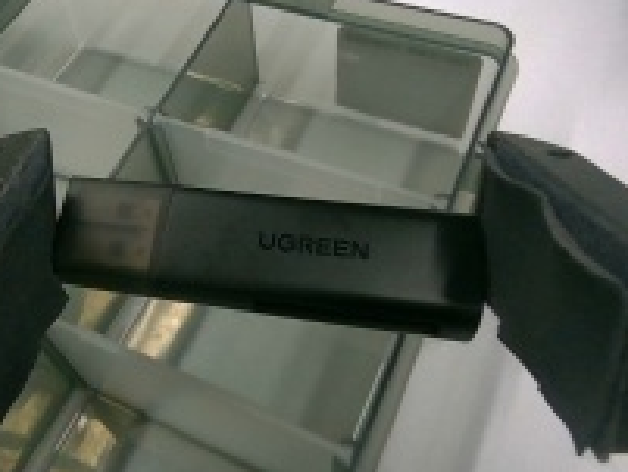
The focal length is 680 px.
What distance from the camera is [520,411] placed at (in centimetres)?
15.1

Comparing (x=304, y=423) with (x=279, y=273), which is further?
(x=304, y=423)

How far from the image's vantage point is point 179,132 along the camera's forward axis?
0.139 meters

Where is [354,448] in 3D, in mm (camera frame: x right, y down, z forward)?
(6, 32, 105)

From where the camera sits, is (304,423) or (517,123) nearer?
(304,423)

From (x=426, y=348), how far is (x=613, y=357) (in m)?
0.082

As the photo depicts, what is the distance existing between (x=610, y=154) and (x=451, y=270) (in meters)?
0.113

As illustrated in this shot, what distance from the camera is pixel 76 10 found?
0.636 ft

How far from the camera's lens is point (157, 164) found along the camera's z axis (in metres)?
0.148

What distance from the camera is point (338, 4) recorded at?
163mm

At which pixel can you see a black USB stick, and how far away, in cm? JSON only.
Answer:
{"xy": [295, 254], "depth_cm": 9.2}

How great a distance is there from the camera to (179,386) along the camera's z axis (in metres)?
0.114

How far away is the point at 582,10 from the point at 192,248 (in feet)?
0.563

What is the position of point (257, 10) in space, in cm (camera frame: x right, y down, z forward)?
(-1.5, -5.7, 16.9)

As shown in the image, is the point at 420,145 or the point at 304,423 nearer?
the point at 304,423

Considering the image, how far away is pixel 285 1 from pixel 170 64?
5.0 cm

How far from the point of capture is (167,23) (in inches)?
7.21

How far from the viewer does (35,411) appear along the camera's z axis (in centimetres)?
14.0
